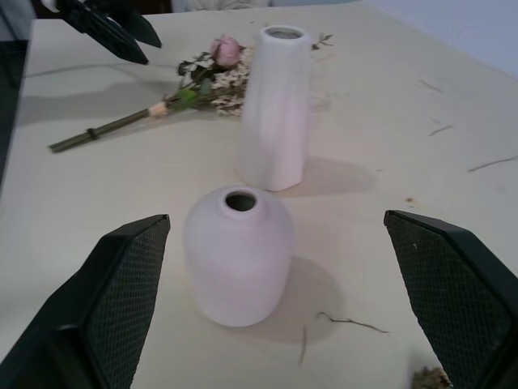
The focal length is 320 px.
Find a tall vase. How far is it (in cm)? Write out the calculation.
Position in the image: (272, 149)
Opposite edges: (244, 104), (307, 111)
Span in pixels = √((307 - 244)² + (111 - 104)²) = 63 px
True span ≈ 5.7 cm
Depth = focal length · true span / span in pixels = 320 · 5.7 / 63 = 29.0 cm
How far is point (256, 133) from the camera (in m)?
0.299
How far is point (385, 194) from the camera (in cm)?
34.2
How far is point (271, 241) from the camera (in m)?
0.187
